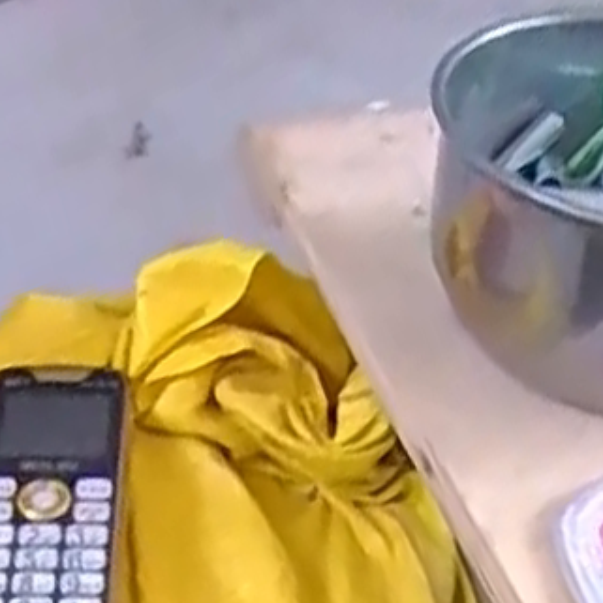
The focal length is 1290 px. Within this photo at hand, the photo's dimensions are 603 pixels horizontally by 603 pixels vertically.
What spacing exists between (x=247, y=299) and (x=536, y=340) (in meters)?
0.136

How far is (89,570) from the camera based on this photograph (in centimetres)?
45.0

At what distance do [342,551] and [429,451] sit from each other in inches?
3.41

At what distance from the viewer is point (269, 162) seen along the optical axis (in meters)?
0.612

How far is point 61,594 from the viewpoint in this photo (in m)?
0.441

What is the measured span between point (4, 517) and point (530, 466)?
190 millimetres

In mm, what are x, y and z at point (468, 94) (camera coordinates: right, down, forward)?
(64, -79, 506)

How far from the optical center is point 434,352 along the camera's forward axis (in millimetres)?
489

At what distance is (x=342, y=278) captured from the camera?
536mm

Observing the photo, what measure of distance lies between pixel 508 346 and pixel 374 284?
7.0 cm

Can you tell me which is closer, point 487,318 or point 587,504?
point 587,504

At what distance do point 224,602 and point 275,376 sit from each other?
115 mm

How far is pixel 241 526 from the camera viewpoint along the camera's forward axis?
0.496 metres

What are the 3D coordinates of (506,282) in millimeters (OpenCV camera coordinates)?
(77, -7, 486)

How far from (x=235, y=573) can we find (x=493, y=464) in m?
0.108

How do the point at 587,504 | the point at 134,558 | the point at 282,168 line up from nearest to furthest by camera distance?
the point at 587,504 < the point at 134,558 < the point at 282,168

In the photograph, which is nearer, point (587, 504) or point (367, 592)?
point (587, 504)

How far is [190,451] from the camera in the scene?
52.4cm

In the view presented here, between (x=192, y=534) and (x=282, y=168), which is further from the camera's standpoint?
(x=282, y=168)

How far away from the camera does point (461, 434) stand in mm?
456

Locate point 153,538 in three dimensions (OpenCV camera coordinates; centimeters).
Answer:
(-5.8, 9.2, 49.3)

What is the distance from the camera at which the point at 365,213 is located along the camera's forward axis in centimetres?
57.3

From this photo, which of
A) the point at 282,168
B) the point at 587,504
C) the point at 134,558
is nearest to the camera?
the point at 587,504
